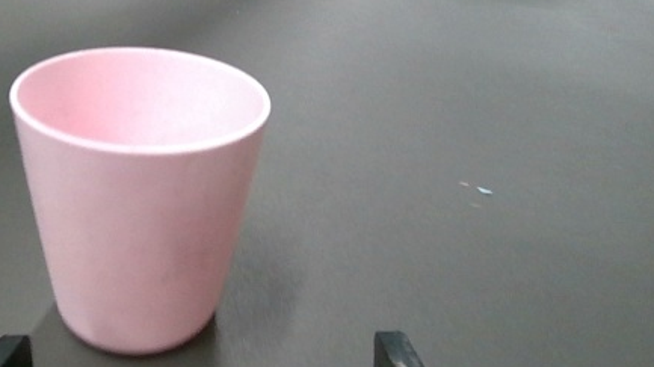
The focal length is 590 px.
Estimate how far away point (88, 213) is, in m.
0.156
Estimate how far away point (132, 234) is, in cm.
15.8
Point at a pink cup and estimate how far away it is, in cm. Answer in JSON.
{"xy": [163, 231], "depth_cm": 15.8}
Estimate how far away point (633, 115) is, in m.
0.444
